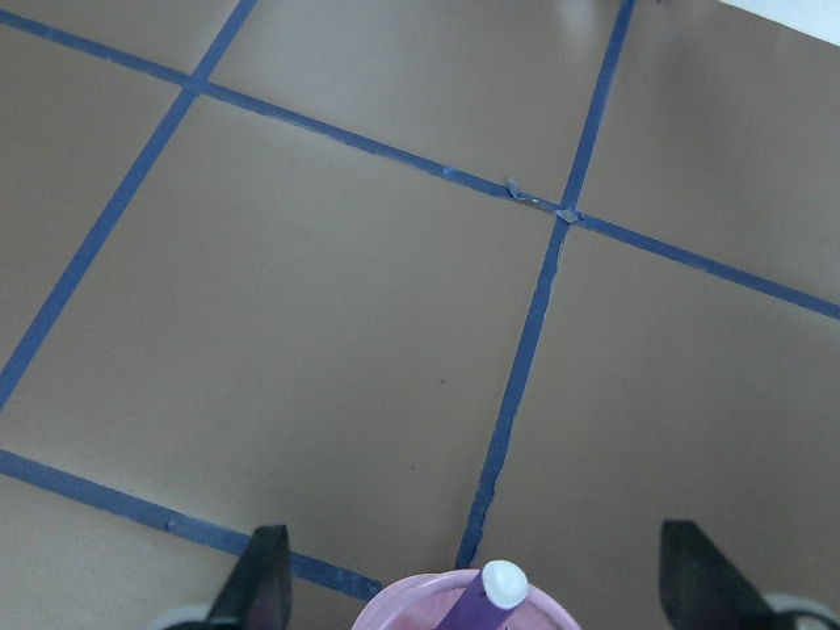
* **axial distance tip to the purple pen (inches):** 1.1
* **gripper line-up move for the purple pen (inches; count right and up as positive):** (0.3, -1.4)
